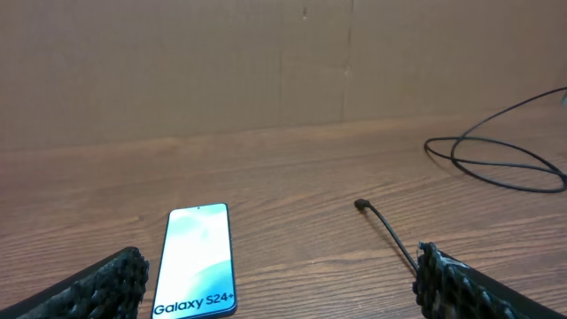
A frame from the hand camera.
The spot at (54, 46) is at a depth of 49 centimetres.
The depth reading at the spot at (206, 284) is 28 centimetres.
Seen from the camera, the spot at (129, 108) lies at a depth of 56 centimetres.
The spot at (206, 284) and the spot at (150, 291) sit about 6 centimetres from each other.
